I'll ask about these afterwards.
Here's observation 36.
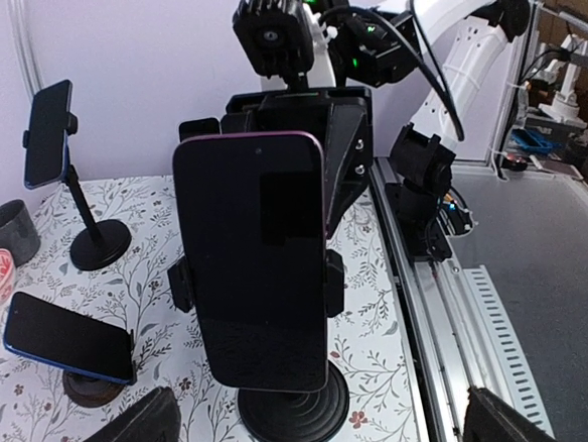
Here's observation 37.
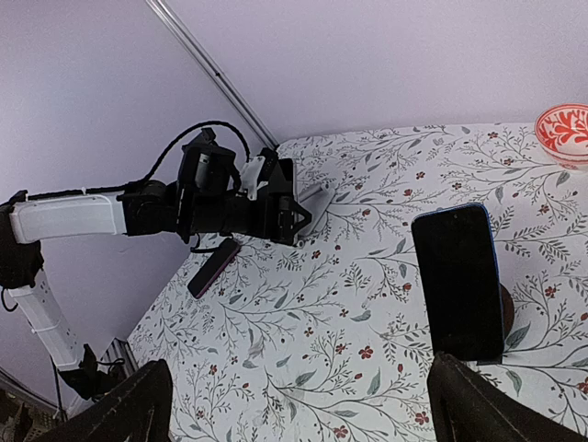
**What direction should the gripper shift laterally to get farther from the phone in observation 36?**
Right.

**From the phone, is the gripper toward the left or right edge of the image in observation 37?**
Left.

